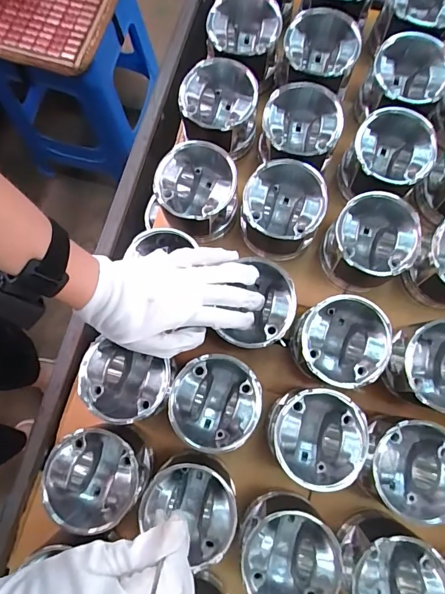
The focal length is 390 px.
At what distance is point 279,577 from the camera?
0.383 m

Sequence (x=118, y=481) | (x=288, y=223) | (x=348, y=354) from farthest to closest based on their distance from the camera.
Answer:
(x=288, y=223) → (x=348, y=354) → (x=118, y=481)

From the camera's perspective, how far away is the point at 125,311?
374mm

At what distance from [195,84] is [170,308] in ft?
0.919

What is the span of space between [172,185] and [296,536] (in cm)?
40.4

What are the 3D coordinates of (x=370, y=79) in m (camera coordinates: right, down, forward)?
(0.181, -0.266, 0.485)

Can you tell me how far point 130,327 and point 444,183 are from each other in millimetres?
376

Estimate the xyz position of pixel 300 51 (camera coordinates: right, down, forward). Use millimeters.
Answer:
(94, -297, 481)

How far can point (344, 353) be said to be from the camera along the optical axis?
43.5 centimetres

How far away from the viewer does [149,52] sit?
1019mm

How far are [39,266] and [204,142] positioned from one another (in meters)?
0.232

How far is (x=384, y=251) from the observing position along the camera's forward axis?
0.446m

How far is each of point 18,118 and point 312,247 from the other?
934 mm

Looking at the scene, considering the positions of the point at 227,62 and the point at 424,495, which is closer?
the point at 424,495

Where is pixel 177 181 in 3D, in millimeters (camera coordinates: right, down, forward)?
(-52, -134, 460)

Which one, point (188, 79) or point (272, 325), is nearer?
point (272, 325)

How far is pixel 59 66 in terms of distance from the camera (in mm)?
814

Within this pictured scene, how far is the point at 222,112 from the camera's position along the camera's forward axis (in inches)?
20.19

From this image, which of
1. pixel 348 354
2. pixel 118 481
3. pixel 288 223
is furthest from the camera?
pixel 288 223

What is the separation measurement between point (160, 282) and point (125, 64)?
105.0 cm

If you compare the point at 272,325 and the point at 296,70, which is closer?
the point at 272,325

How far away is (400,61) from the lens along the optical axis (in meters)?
0.480

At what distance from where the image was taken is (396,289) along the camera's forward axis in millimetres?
485
